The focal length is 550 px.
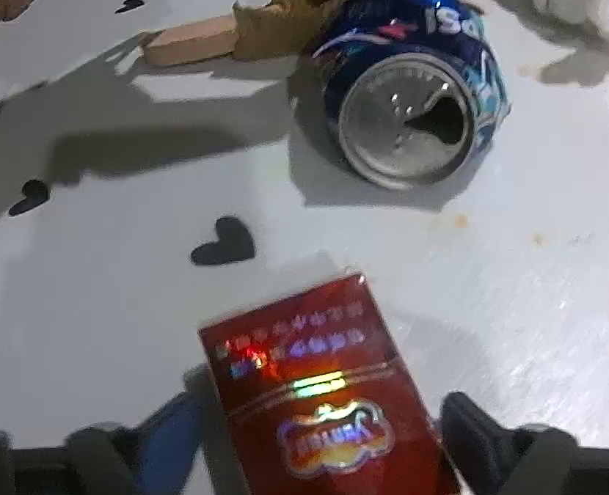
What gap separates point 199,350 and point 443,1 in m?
0.182

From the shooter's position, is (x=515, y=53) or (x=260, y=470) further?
(x=515, y=53)

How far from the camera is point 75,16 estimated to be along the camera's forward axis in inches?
15.44

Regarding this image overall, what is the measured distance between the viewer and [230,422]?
143 millimetres

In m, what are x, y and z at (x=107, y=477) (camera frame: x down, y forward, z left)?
(0.034, 0.074, 0.030)

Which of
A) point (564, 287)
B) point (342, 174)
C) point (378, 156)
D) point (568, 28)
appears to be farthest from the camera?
point (568, 28)

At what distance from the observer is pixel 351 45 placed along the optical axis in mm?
214

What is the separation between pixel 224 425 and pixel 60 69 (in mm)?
284

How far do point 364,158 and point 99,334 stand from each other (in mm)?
122

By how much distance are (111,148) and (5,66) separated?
0.596 feet

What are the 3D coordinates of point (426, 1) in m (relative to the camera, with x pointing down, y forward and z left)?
(-0.111, 0.223, -0.054)

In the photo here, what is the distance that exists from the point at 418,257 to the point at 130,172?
0.464ft

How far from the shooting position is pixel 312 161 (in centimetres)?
24.2

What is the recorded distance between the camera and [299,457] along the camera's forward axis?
0.130 meters

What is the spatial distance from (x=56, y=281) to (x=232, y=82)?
145 millimetres

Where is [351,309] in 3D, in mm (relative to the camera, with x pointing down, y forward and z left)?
(18, 161, -14)

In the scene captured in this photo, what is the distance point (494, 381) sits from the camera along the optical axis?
166 mm

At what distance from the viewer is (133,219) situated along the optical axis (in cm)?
23.2

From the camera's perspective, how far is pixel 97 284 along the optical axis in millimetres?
211

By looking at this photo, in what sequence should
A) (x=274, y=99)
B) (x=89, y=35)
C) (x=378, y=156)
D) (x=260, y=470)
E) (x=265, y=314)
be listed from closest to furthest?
(x=260, y=470) → (x=265, y=314) → (x=378, y=156) → (x=274, y=99) → (x=89, y=35)

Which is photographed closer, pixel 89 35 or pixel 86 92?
pixel 86 92

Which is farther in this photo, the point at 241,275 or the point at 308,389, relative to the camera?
the point at 241,275

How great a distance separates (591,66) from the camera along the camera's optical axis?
275 mm
